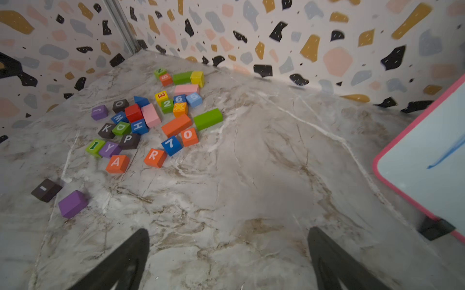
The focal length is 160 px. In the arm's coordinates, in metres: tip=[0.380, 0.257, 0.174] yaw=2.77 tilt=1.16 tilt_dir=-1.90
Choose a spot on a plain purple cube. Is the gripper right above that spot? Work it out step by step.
Plain purple cube: pixel (73, 203)
Going straight down, the gripper lands at: (241, 266)
Error right in the image ≈ -0.272 m
Error up in the image ≈ 0.078 m
Image right, in the arm's axes = (cos(yaw), sin(yaw)) = (cos(2.77), sin(2.77)) = (-0.932, 0.363)
Image up, in the arm's axes = (-sin(yaw), cos(yaw)) = (-0.363, -0.932)
Move = error right × image right + error up × image up = -0.272 × (-0.932, 0.363) + 0.078 × (-0.363, -0.932) = (0.225, -0.171) m
New position = tip + move = (0.380, 0.257) + (0.225, -0.171) = (0.605, 0.086) m
Length of the move = √(0.225² + (-0.171)²) = 0.283 m
Lined up (within 0.02 m)? 0.283 ≥ 0.02, so no
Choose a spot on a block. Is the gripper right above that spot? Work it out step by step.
Block: pixel (210, 118)
Going straight down, the gripper lands at: (241, 266)
Error right in the image ≈ -0.055 m
Error up in the image ≈ 0.243 m
Image right, in the arm's axes = (cos(yaw), sin(yaw)) = (cos(2.77), sin(2.77)) = (-0.932, 0.363)
Image up, in the arm's axes = (-sin(yaw), cos(yaw)) = (-0.363, -0.932)
Move = error right × image right + error up × image up = -0.055 × (-0.932, 0.363) + 0.243 × (-0.363, -0.932) = (-0.037, -0.246) m
New position = tip + move = (0.380, 0.257) + (-0.037, -0.246) = (0.343, 0.011) m
Length of the move = √((-0.037)² + (-0.246)²) = 0.249 m
Lined up (within 0.02 m)? 0.249 ≥ 0.02, so no
